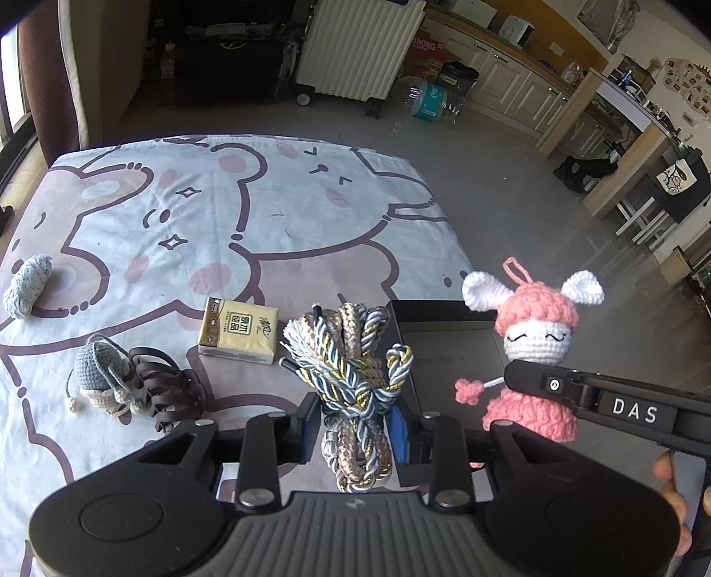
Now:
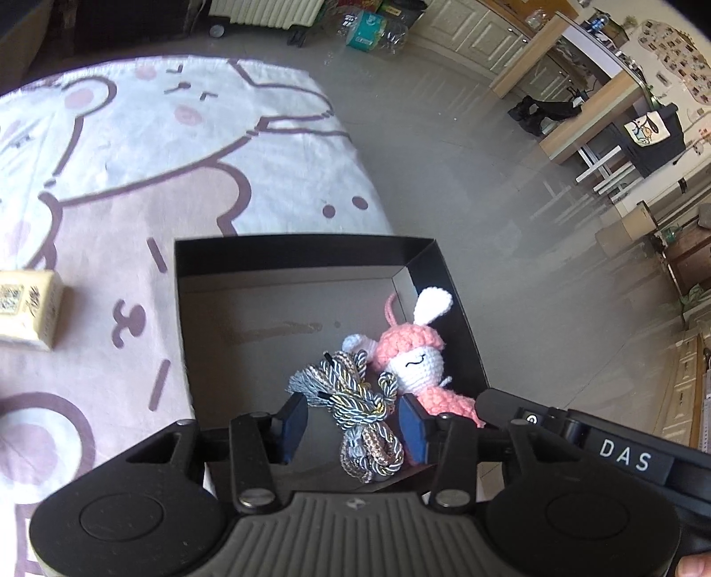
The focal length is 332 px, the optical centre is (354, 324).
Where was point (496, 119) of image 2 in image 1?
[543, 180]
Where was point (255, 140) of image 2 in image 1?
[390, 223]
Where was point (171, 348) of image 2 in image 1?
hidden
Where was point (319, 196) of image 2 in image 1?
[440, 271]
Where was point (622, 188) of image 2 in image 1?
[659, 236]
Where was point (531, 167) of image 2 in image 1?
[576, 226]
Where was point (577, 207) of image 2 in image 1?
[618, 258]
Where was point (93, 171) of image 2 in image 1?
[277, 234]
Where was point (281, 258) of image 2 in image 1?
[438, 314]
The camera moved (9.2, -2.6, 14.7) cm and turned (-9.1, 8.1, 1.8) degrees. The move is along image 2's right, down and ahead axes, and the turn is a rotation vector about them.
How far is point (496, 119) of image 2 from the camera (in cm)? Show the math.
Match in image 1: (543, 180)
Lens distortion: too large to triangulate
Estimated depth ≈ 122.3 cm
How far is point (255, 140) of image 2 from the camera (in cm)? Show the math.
Match in image 1: (390, 223)
Lens distortion: too large to triangulate
Estimated depth ≈ 31.5 cm
